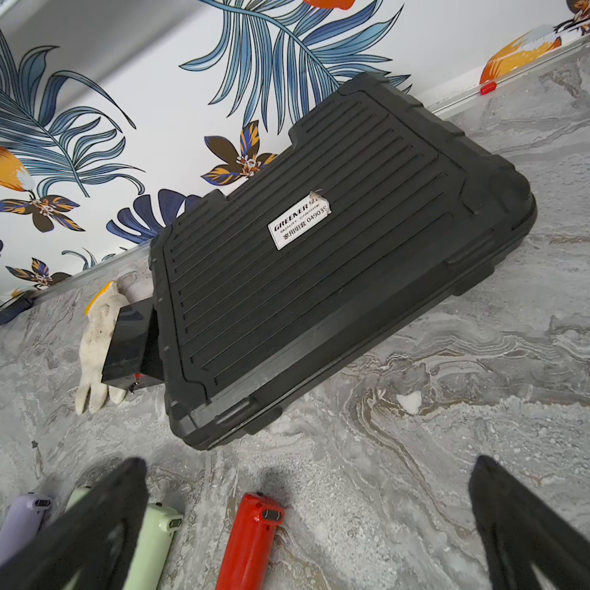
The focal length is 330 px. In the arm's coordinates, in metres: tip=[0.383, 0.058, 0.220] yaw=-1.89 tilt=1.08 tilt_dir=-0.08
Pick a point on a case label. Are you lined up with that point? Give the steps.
Case label: pixel (310, 210)
Going straight down, the gripper lands at: (422, 501)
Gap right in the picture ≈ -0.059 m
Gap up in the picture ≈ 0.235 m
Picture right, in the arm's axes = (cos(yaw), sin(yaw)) = (cos(-1.89), sin(-1.89)) = (-0.314, -0.949)
Picture up, in the arm's axes = (-sin(yaw), cos(yaw)) = (0.949, -0.314)
Move = gap right × picture right + gap up × picture up = -0.059 × (-0.314, -0.949) + 0.235 × (0.949, -0.314) = (0.242, -0.018) m
Goal = tip + move = (0.383, 0.058) + (0.242, -0.018) = (0.625, 0.040) m
Distance to move = √(0.242² + (-0.018)²) = 0.243 m
Lined up (within 0.02 m)? 0.243 ≥ 0.02, so no
